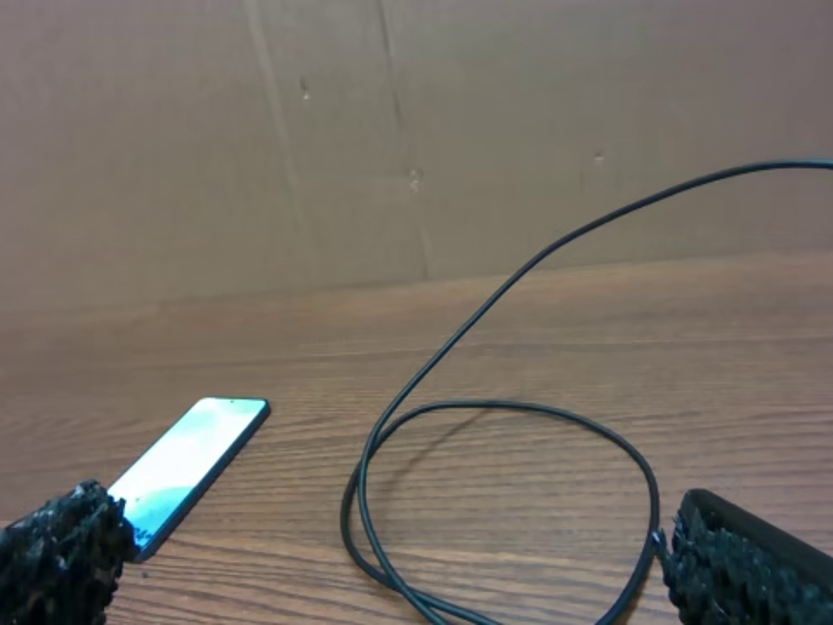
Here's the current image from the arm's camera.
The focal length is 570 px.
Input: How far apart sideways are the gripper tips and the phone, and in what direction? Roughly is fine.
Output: 17 cm left
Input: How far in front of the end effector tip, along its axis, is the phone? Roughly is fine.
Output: approx. 24 cm
